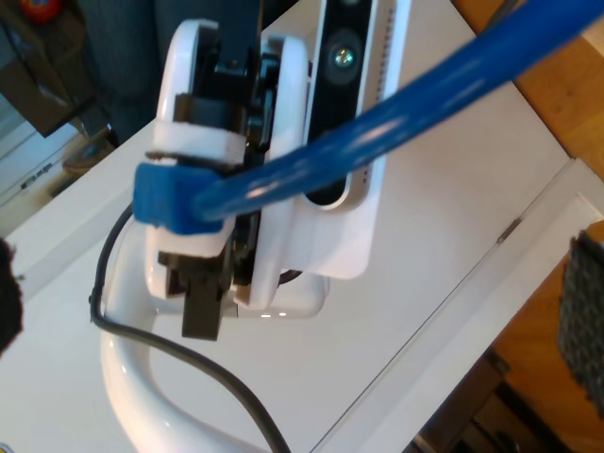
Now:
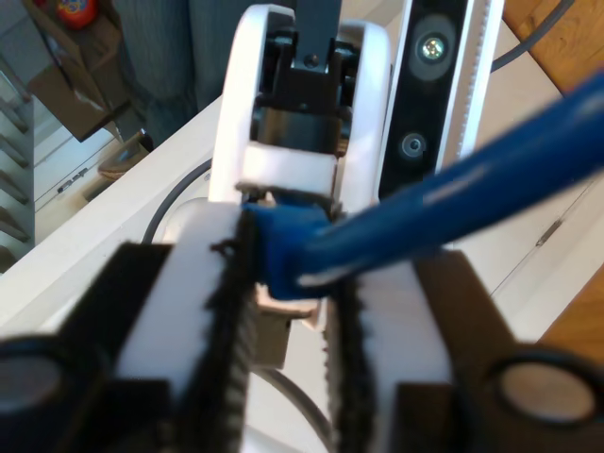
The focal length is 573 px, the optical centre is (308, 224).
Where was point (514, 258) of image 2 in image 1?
[476, 254]
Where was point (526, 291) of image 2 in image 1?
[486, 286]
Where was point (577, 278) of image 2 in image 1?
[535, 274]
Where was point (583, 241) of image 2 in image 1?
[542, 237]
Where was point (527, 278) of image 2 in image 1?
[487, 274]
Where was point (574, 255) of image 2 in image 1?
[533, 251]
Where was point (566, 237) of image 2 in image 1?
[525, 234]
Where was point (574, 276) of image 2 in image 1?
[532, 271]
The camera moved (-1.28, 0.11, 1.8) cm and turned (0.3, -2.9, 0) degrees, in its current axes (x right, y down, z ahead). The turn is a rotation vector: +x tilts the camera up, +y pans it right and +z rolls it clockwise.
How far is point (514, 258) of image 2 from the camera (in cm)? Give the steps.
Match in image 1: (476, 254)
Lens distortion: small
Without the rotation = (476, 254) rotated by (-0.3, 2.9, 0) degrees = (508, 258)
Shift in x = 508 - 514 = -6 px, too small to triangulate
Depth ≈ 178.2 cm
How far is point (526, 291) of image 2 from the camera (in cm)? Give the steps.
Match in image 1: (486, 286)
Lens distortion: small
Without the rotation = (486, 286) rotated by (-0.3, 2.9, 0) degrees = (518, 290)
Shift in x = 518 - 526 = -8 px, too small to triangulate
Depth ≈ 177.5 cm
